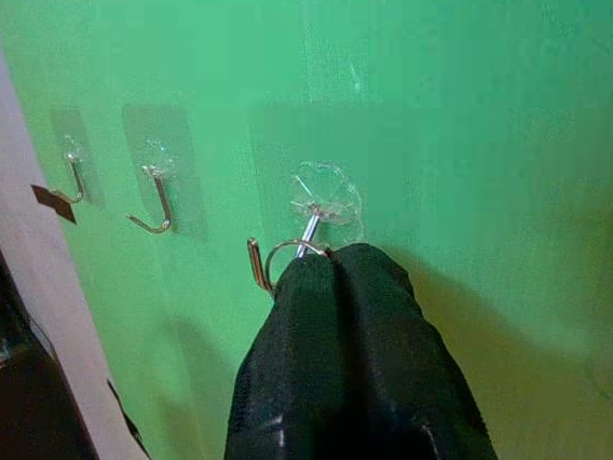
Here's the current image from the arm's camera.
Can you tell if the spot at (546, 240) is more than 4 cm away from the camera? yes
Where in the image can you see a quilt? No quilt in view, so I can't say.
I wonder if the spot at (546, 335) is further away from the camera than the hook located at (311, 229). no
Distance from camera to the spot at (204, 296): does it exceed 10 cm? yes
